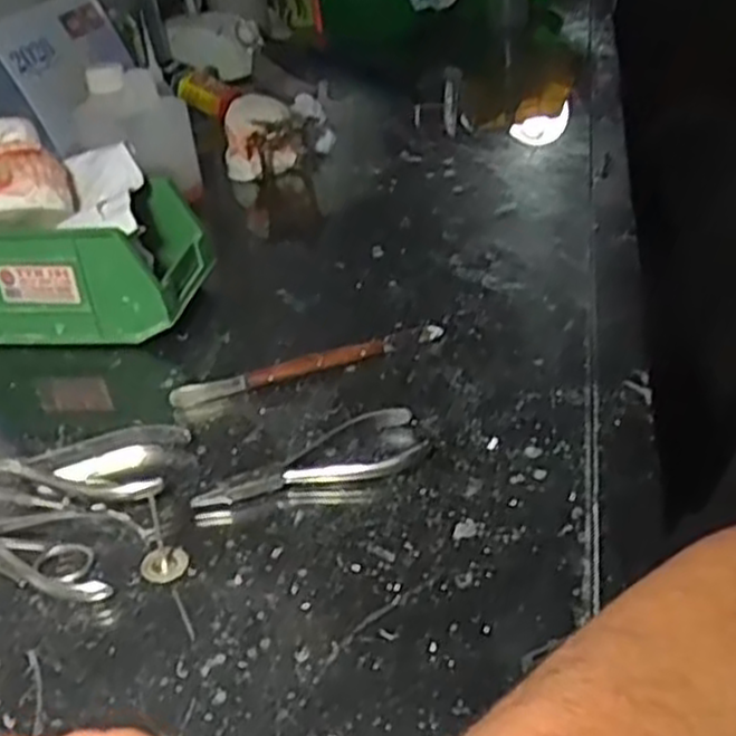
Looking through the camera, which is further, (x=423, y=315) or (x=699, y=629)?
(x=423, y=315)

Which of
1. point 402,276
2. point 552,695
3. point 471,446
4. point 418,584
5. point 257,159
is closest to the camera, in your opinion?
point 552,695

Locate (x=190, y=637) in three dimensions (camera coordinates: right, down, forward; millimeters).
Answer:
(-77, 116, 383)

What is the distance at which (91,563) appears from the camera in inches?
16.81

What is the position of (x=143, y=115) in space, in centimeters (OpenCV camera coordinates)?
(-19.4, -21.8, 75.3)

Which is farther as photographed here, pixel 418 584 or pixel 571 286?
pixel 571 286

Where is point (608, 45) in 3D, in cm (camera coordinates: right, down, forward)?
(30.8, -41.5, 112.4)

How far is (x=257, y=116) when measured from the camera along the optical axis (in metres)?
0.829

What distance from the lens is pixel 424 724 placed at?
1.103 ft

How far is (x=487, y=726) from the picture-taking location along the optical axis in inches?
10.10

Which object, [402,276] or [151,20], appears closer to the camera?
[402,276]

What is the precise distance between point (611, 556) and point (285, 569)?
0.149 metres

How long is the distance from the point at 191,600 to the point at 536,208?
46.3cm

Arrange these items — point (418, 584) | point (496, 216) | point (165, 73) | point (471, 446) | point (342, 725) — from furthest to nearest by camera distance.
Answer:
1. point (165, 73)
2. point (496, 216)
3. point (471, 446)
4. point (418, 584)
5. point (342, 725)

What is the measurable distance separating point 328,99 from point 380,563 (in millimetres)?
1035

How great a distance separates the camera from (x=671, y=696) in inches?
10.28

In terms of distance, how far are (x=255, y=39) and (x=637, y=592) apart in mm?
1079

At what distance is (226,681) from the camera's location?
364mm

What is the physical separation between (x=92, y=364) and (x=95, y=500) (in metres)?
0.190

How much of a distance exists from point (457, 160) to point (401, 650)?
0.575m

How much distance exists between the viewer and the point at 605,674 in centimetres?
26.6

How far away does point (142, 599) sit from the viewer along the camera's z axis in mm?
406

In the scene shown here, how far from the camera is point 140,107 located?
758mm
